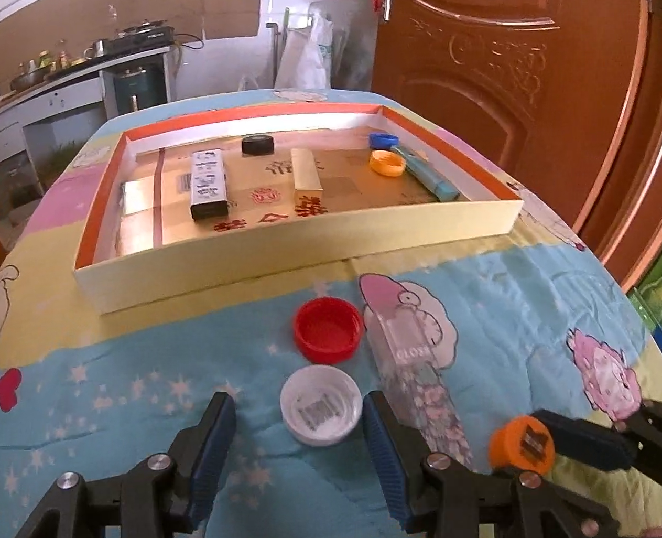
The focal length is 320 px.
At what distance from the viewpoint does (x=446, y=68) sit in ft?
2.244

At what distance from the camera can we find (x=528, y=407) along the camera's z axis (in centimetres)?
12.7

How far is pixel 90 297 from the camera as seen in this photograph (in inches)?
4.97

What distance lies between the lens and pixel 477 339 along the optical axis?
15.4cm

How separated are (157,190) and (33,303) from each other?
125mm

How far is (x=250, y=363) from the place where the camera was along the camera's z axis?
0.130 m

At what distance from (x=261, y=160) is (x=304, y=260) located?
0.430 feet

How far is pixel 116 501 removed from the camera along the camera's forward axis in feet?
0.165

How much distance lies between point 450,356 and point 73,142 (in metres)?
2.100

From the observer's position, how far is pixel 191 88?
1.590 m

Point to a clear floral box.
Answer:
(413, 369)

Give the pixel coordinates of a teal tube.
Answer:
[429,176]

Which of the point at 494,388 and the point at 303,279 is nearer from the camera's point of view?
the point at 494,388

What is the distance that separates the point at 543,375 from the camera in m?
0.141

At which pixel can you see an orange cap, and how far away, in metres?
(387, 163), 0.268 metres

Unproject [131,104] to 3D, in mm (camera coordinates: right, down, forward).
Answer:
(-968, -891, 1257)

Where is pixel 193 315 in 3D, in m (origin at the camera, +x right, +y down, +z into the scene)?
(-0.066, 0.021, 0.144)

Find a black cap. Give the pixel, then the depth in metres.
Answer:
[257, 145], 0.265 metres

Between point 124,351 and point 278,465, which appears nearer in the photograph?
point 278,465

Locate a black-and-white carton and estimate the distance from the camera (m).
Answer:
(207, 184), 0.205 m

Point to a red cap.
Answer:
(328, 329)

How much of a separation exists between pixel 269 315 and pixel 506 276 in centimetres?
15.6

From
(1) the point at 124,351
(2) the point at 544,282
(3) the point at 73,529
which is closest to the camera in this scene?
(3) the point at 73,529
